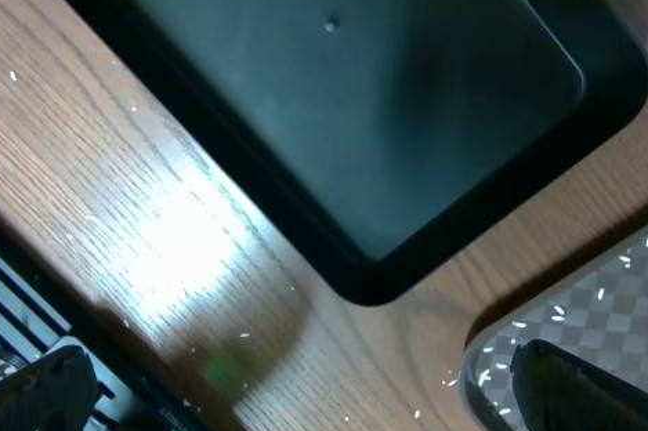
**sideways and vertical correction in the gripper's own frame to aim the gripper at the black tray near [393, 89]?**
5.3 cm right, 2.2 cm up.

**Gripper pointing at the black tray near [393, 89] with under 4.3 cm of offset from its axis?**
No.

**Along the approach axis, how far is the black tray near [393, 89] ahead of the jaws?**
Approx. 18.8 cm.

